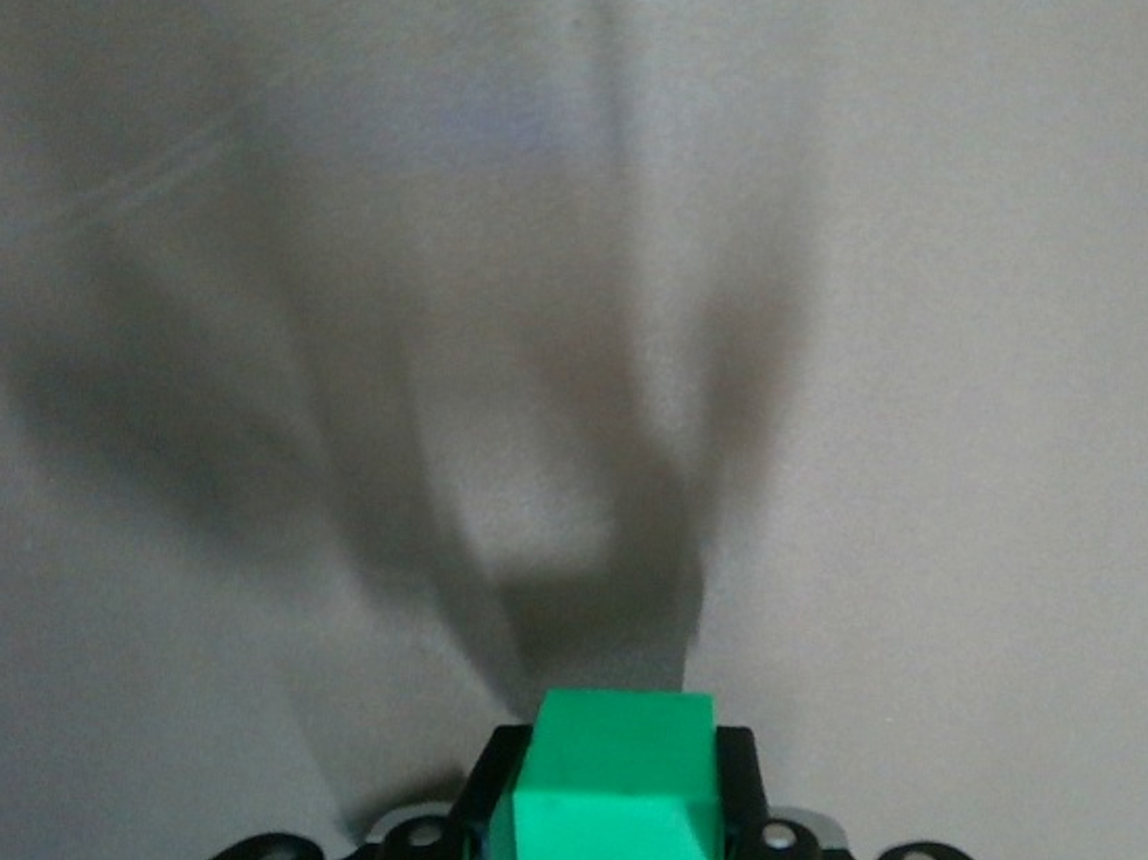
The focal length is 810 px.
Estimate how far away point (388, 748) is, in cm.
18.4
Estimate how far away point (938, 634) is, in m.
0.187
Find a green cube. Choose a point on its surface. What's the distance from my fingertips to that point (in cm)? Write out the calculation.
Where the fingertips would meet: pixel (622, 807), depth: about 16.4 cm
Green cube: pixel (619, 823), depth: about 12.5 cm
Forward = object depth - fingertip depth = 12.5 - 16.4 = -3.9 cm
Right of the fingertips: about 0.2 cm
Down from the fingertips: about -1.3 cm
Distance = sqrt(forward^2 + right^2 + down^2) = sqrt((-3.9)^2 + 0.2^2 + (-1.3)^2) = 4.1 cm
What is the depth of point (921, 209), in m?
0.140
